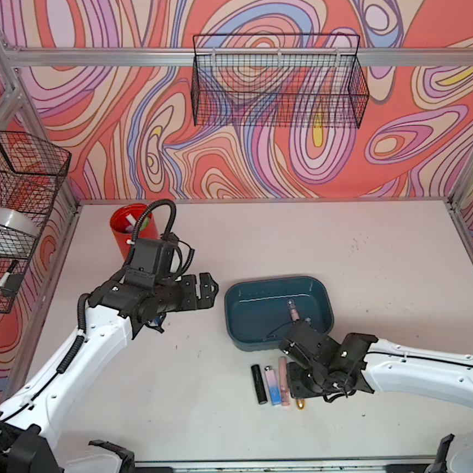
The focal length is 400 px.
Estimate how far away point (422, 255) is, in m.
1.107
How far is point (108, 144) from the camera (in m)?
1.112
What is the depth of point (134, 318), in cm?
56.3
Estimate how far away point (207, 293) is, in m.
0.740
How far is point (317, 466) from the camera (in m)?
0.781
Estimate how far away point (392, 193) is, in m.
1.260
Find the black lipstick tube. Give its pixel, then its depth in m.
(260, 388), 0.858 m
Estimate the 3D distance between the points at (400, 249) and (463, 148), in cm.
34.0
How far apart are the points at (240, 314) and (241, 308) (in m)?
0.014
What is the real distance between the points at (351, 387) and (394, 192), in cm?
81.8
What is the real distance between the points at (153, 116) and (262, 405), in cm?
75.4
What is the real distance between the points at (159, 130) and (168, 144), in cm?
4.7
